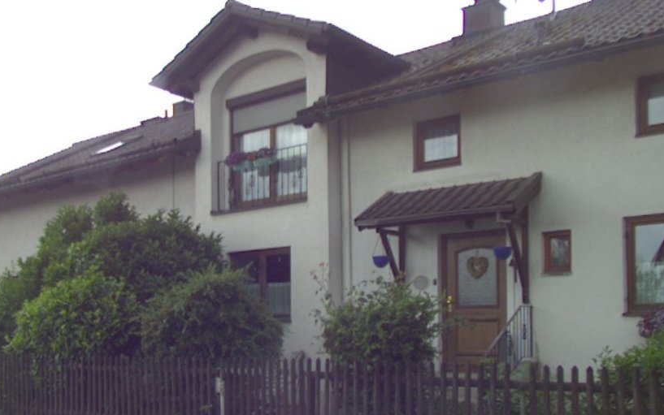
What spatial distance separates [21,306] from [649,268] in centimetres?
953

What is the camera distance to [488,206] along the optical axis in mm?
11422

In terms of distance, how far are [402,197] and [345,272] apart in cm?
163

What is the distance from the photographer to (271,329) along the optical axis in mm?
10403

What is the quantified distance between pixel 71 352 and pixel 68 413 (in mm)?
863

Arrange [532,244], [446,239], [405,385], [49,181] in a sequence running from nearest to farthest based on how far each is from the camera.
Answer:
[405,385]
[532,244]
[446,239]
[49,181]

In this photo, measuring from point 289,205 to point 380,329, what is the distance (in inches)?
236

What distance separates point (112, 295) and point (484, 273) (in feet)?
18.1

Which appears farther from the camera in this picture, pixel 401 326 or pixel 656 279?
pixel 656 279

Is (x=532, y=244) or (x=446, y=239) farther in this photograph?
(x=446, y=239)

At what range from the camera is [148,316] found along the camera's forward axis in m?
11.9

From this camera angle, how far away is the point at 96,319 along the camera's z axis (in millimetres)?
10991

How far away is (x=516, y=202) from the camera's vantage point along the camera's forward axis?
1132 cm

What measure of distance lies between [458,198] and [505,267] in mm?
1251

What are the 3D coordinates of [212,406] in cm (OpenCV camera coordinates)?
(-140, 228, 935)

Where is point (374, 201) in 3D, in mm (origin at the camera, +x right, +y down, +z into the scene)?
(656, -73, 13620)

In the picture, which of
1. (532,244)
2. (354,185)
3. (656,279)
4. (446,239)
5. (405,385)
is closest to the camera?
(405,385)

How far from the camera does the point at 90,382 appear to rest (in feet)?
34.5

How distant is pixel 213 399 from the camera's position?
9.42 meters

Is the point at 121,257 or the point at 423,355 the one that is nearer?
the point at 423,355

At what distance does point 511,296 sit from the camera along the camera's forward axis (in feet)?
39.8

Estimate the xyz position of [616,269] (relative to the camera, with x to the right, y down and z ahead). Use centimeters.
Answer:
(369, 83, 1141)

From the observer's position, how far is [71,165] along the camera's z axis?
60.9 ft
